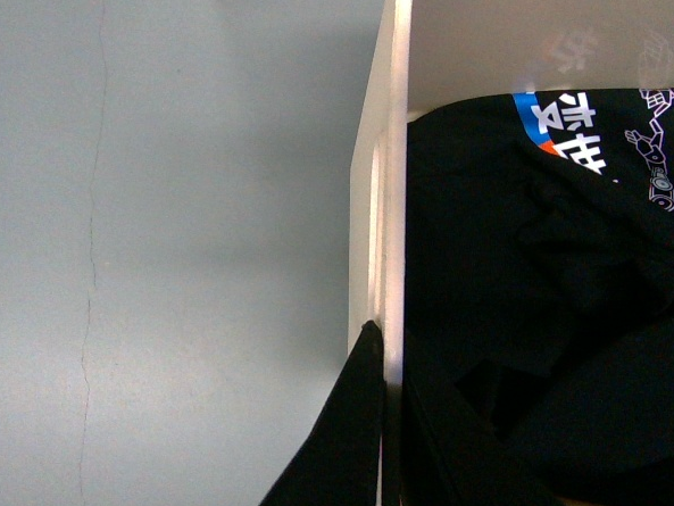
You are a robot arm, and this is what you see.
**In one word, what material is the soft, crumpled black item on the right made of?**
Fabric

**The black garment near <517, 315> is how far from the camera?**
27.1 centimetres

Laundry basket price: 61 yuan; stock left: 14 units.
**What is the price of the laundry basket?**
The laundry basket costs 61 yuan.

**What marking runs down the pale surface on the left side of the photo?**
A thin, uneven crack-like line runs down it.

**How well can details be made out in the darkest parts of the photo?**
The darkest parts are so dim that folds and edges are hard to make out.

